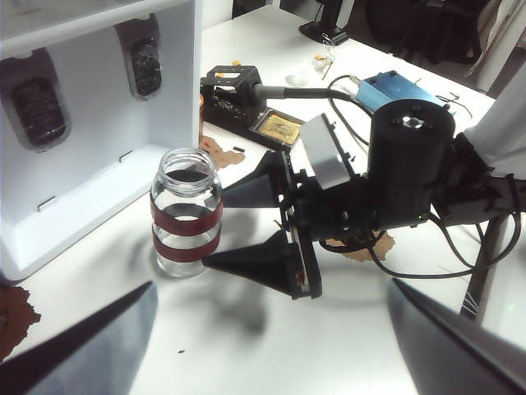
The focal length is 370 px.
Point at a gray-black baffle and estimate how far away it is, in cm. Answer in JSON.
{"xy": [146, 67], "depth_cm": 33.3}
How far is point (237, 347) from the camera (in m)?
0.339
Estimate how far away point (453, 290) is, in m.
0.425
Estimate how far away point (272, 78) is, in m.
0.685
